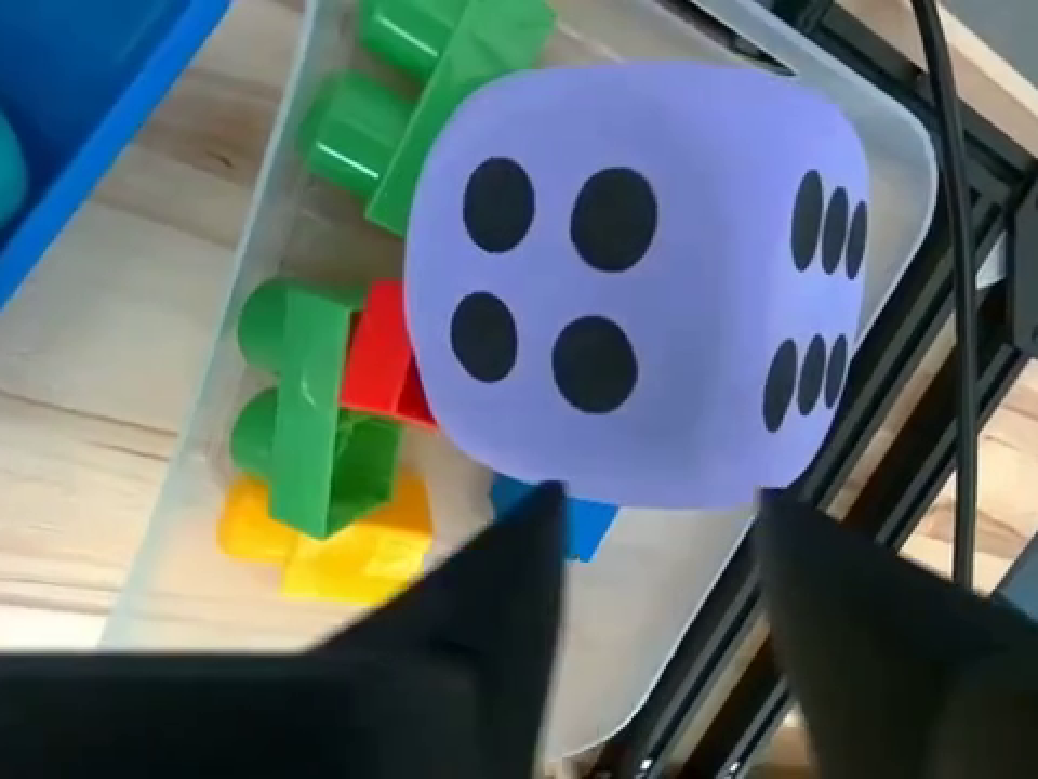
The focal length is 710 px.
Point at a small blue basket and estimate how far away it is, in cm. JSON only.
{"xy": [74, 61], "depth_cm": 16.2}
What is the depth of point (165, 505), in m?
0.22
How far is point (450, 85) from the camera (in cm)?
15.8
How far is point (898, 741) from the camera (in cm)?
6.5
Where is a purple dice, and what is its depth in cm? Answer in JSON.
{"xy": [636, 234], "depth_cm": 11.4}
